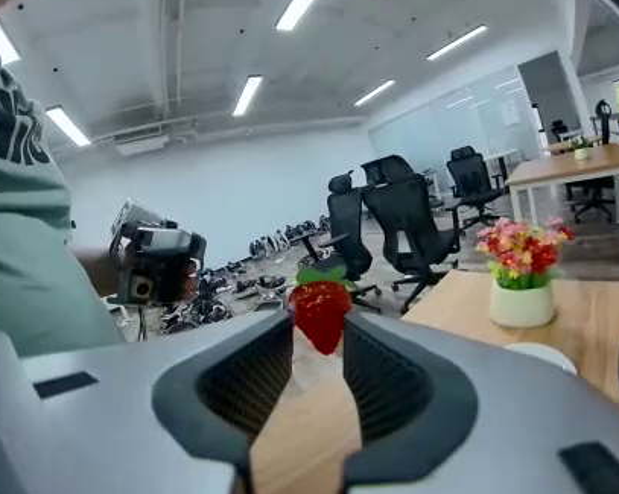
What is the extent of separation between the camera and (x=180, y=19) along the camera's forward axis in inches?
60.99

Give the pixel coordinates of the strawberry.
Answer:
[320, 313]

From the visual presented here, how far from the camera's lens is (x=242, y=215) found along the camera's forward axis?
15.757 feet

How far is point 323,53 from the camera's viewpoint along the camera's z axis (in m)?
3.48

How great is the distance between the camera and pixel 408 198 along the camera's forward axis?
4.439ft

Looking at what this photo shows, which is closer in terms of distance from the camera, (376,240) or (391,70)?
(376,240)

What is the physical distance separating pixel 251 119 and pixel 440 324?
503.4 centimetres

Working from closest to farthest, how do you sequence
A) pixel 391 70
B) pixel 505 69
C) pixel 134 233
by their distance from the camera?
pixel 134 233 < pixel 505 69 < pixel 391 70

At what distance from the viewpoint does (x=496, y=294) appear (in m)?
0.36

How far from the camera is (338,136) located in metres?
5.77

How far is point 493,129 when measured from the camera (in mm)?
3417

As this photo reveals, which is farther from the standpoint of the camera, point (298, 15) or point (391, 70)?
point (391, 70)

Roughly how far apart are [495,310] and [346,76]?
6.22 metres

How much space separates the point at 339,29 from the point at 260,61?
152.7cm

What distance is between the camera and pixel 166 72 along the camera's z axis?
2.53 metres

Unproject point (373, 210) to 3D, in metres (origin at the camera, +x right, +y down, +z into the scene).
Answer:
(0.462, -0.256, 1.603)

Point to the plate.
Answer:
(540,353)

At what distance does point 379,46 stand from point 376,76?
1260 millimetres

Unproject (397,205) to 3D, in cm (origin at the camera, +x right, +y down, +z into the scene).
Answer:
(58.2, -26.0, 143.2)
